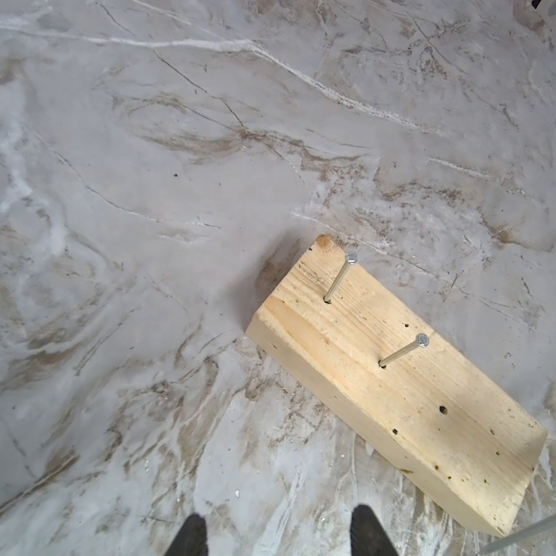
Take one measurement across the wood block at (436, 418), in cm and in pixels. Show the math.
Actual size ≈ 20.1 cm
Endpoints: (281, 280), (523, 495)
Size in the image = √((523 − 281)² + (495 − 280)²) = 324 px
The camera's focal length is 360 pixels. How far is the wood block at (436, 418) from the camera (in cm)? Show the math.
Depth = focal length × actual size ÷ size in the image = 360 × 20.1 ÷ 324 = 22.3 cm
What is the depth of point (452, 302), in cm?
30.6
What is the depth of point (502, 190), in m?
0.357
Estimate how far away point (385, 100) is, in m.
0.355
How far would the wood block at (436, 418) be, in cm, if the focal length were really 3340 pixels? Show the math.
Depth = focal length × actual size ÷ size in the image = 3340 × 20.1 ÷ 324 = 207.2 cm
